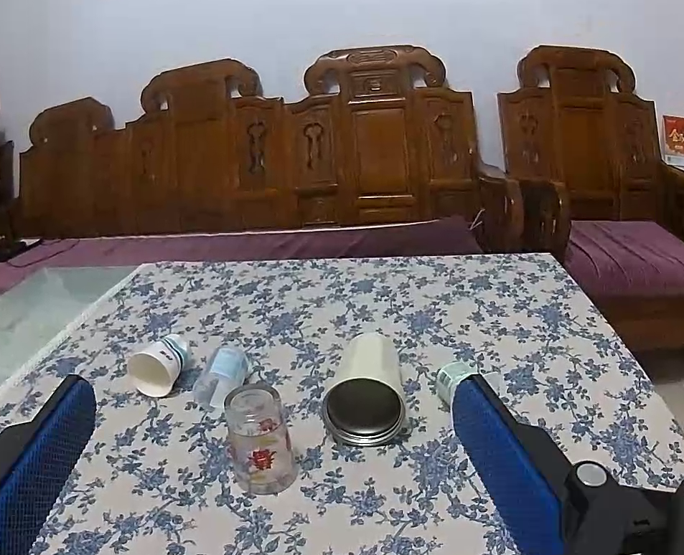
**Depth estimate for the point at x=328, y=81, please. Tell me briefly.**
Its depth is about 1.52m.

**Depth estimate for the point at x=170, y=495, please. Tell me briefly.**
Its depth is about 0.39m.

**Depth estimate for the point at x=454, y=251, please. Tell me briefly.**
Its depth is about 1.31m.

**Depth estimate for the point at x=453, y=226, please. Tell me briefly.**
Its depth is about 1.44m.

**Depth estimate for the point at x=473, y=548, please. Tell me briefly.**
Its depth is about 0.33m.

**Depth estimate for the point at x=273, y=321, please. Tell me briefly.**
Its depth is about 0.74m.

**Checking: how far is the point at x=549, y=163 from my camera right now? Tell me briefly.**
I'd say 1.46m.

